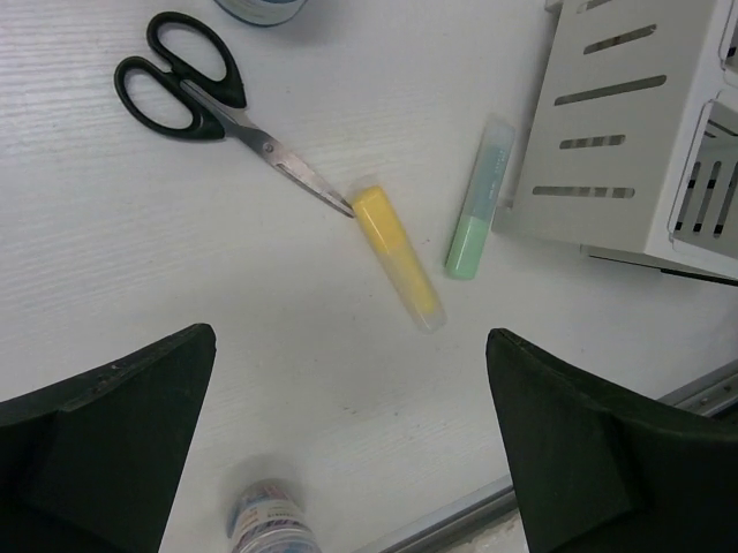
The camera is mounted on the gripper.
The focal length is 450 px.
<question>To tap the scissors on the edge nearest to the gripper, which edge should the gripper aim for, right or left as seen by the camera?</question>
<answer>Right</answer>
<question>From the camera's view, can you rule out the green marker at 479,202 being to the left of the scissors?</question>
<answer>Yes</answer>
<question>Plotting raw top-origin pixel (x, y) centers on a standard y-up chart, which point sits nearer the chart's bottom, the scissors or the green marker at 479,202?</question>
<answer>The scissors</answer>
